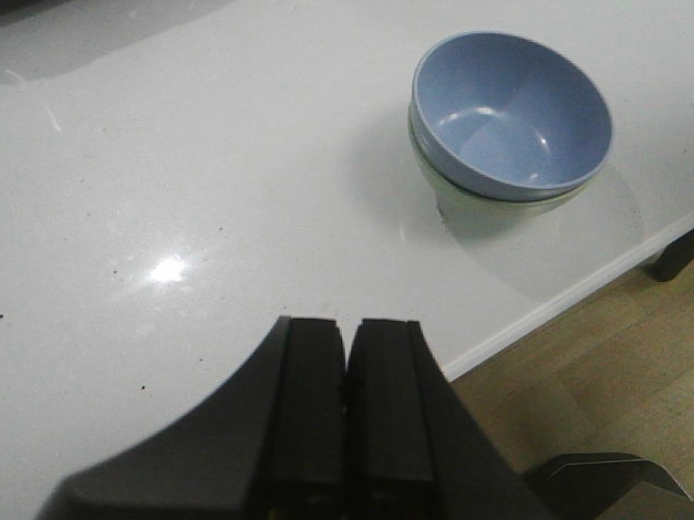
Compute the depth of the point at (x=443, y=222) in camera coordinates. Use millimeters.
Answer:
389
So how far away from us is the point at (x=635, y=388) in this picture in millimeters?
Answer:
1130
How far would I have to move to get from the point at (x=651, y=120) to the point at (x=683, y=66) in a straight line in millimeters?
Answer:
68
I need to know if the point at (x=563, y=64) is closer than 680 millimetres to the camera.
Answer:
Yes
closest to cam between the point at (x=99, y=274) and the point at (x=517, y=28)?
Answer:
point at (x=99, y=274)
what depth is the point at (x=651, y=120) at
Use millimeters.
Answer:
420
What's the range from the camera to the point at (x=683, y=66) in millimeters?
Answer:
443
